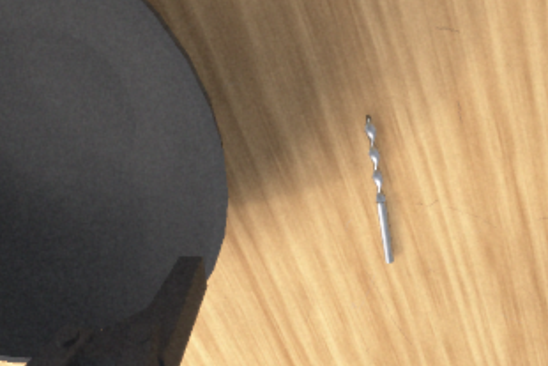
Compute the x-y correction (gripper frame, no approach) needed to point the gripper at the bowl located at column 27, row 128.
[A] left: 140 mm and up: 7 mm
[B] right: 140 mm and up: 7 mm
A
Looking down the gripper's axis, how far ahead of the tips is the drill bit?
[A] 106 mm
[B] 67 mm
B
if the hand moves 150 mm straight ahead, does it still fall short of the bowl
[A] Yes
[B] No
B
